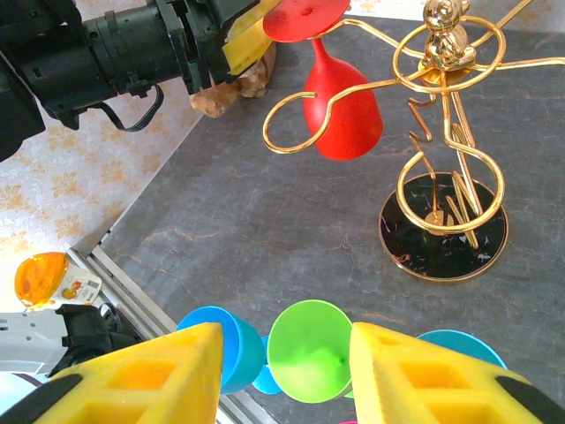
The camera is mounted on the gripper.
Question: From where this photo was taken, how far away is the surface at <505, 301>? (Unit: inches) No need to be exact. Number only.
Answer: 16

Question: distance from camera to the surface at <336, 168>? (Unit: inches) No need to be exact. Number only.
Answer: 23

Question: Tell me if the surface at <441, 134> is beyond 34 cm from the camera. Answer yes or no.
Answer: Yes.

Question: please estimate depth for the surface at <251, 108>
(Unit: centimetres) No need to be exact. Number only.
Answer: 72

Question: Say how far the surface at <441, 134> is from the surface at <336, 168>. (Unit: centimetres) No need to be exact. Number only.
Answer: 17

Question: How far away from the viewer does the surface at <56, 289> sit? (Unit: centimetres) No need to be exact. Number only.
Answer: 56

